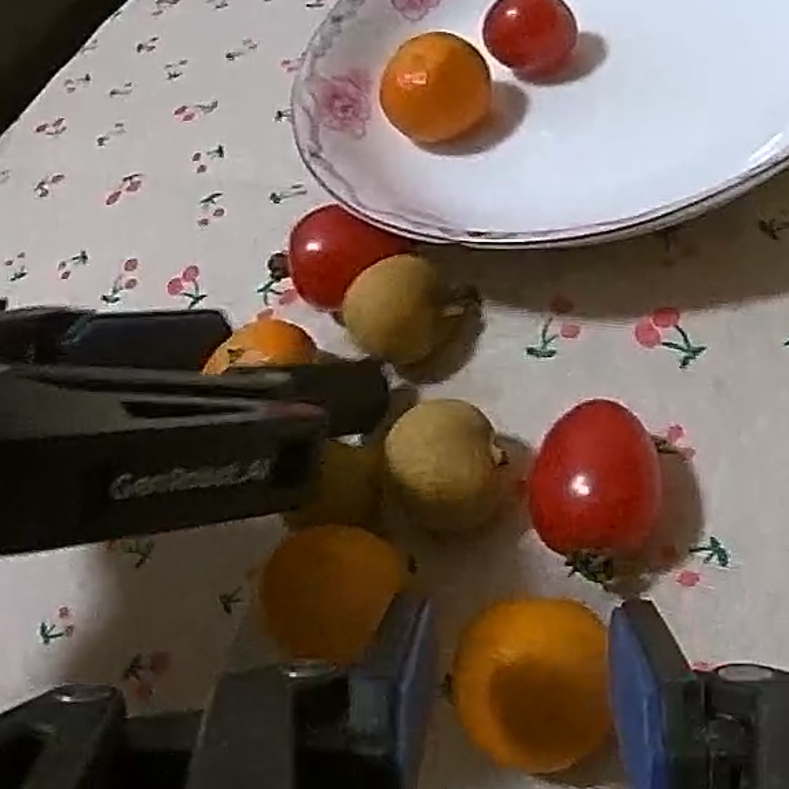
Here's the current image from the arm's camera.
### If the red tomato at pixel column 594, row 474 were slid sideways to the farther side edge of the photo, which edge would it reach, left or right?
Left

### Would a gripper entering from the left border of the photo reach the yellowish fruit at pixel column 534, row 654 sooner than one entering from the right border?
No

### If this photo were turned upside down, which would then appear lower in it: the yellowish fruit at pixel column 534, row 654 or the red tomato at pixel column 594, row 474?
The red tomato

